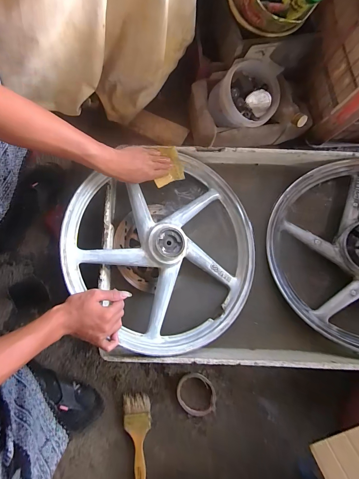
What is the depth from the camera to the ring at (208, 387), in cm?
61.7
